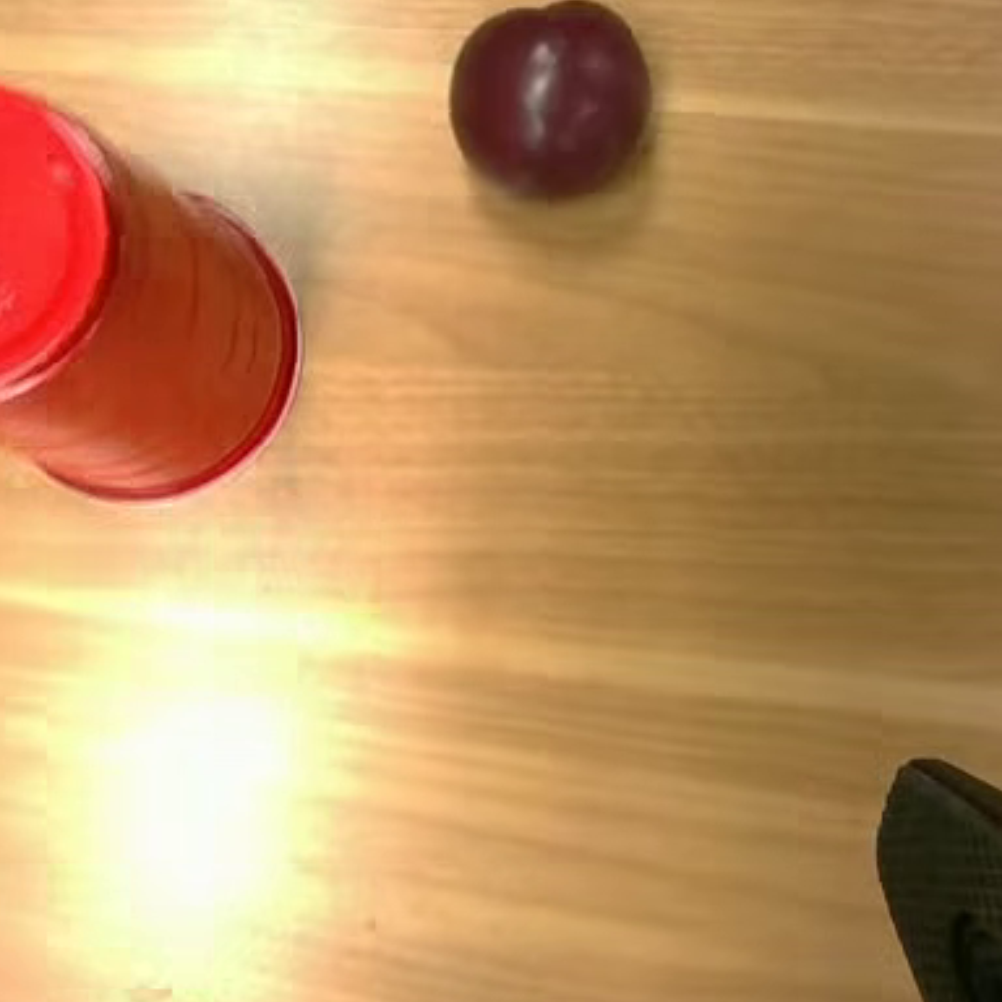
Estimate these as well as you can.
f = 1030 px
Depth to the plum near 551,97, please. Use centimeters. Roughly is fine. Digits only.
26
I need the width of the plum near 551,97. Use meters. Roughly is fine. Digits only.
0.05
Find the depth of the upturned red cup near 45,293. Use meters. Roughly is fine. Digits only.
0.19
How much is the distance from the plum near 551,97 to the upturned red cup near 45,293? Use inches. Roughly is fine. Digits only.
5
